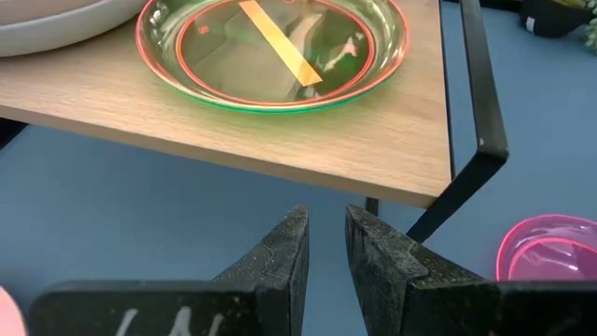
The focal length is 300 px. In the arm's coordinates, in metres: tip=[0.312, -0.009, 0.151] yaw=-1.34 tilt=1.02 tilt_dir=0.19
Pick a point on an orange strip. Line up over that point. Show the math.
Orange strip: pixel (278, 41)
Where the gripper would land: (302, 321)
Offset right in the image ≈ -0.026 m
Offset up in the image ≈ 0.123 m
Image right, in the arm's axes = (cos(yaw), sin(yaw)) = (cos(-1.34), sin(-1.34)) = (0.229, -0.973)
Image up, in the arm's axes = (-sin(yaw), cos(yaw)) = (0.973, 0.229)
Move = offset right × image right + offset up × image up = -0.026 × (0.229, -0.973) + 0.123 × (0.973, 0.229) = (0.114, 0.053) m
Goal = tip + move = (0.312, -0.009) + (0.114, 0.053) = (0.426, 0.044) m
Length of the move = √(0.114² + 0.053²) = 0.126 m
Lined up before moving (within 0.02 m)? 0.126 ≥ 0.02, so no
